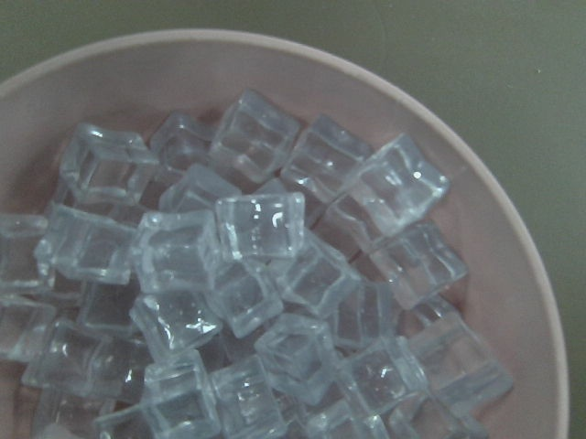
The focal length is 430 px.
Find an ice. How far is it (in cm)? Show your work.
Position in the image: (176, 255)
Opposite edges: (132, 253), (217, 250)
Size in the image = √((217 − 132)² + (253 − 250)²) = 85 px
True size ≈ 3.3 cm
Distance from the camera = focal length × true size ÷ size in the image = 430 × 3.3 ÷ 85 = 16.7 cm
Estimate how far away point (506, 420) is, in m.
0.183
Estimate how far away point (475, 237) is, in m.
0.208
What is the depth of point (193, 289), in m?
0.165
